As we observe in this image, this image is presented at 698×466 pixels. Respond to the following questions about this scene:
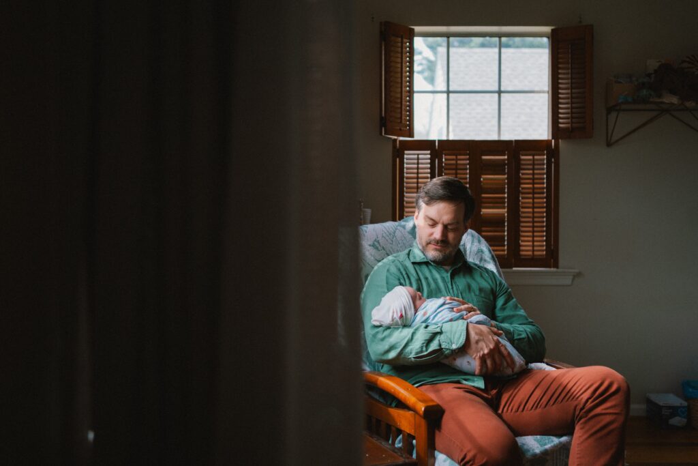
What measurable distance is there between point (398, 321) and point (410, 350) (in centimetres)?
10

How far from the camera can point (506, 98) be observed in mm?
3492

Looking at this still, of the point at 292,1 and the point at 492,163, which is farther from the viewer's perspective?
the point at 492,163

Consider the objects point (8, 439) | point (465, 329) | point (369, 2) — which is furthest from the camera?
point (369, 2)

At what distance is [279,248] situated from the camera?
541 millimetres

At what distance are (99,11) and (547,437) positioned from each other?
171cm

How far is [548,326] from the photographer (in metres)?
3.38

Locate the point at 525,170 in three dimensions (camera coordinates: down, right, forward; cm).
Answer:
(-36, 102, 336)

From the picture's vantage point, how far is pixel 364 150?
3.34m

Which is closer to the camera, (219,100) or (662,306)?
(219,100)

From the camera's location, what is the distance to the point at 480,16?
335 centimetres

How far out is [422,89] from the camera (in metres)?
3.50

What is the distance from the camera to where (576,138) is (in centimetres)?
331

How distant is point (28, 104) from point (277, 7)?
0.24 meters

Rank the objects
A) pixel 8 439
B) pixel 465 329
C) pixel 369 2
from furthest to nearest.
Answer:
1. pixel 369 2
2. pixel 465 329
3. pixel 8 439

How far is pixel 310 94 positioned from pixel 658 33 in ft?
11.4

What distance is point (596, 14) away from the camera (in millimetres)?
3311

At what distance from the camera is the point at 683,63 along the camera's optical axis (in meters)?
3.30

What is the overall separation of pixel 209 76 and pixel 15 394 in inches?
13.2

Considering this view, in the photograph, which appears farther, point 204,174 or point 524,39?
point 524,39

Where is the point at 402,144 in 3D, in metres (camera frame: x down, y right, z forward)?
(-0.51, 0.31, 3.38)

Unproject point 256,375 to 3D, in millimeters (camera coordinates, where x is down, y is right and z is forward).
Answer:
(131, -85, 536)

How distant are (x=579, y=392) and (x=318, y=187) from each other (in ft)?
5.00
